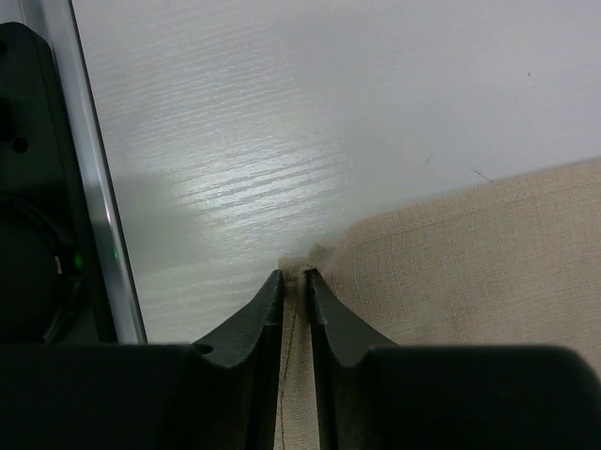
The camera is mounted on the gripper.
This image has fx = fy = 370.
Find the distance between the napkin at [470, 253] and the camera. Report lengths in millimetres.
155 millimetres
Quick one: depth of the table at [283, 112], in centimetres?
15.6 centimetres
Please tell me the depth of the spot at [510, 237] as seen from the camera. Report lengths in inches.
6.1 inches
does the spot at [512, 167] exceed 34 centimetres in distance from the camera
nope
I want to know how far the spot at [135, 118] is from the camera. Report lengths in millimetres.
156 millimetres
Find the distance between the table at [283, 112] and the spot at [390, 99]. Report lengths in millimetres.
46 millimetres
